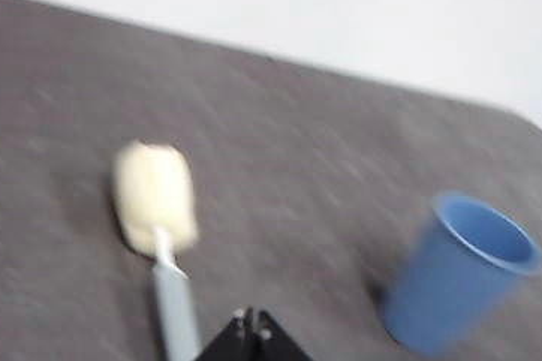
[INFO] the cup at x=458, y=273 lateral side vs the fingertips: Right
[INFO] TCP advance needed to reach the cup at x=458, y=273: 30.7 cm
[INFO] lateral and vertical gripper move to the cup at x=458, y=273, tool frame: 14.2 cm to the right, then 14.2 cm down
